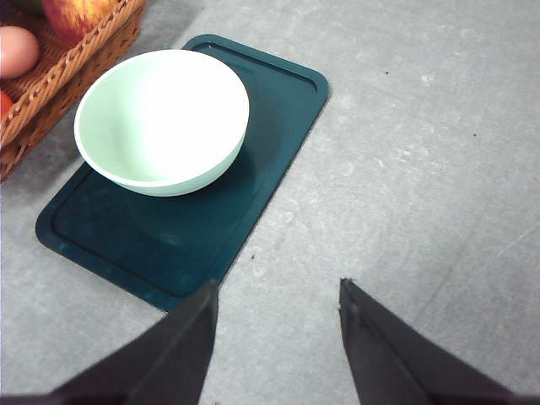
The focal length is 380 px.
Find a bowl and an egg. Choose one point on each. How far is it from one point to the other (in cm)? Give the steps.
Bowl: at (162, 121), depth ≈ 34.5 cm
Egg: at (19, 46), depth ≈ 36.0 cm
Gap in the image plane ≈ 15.8 cm
Depth gap = 36.0 - 34.5 = 1.5 cm
Distance = √(gap in the image plane² + depth gap²) = √(15.8² + 1.5²) = 15.9 cm
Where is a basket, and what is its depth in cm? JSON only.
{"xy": [66, 71], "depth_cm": 32.2}
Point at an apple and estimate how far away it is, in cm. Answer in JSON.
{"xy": [72, 18], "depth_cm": 35.2}
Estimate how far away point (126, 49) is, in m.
0.411
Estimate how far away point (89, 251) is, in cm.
31.0
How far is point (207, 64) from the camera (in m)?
0.322
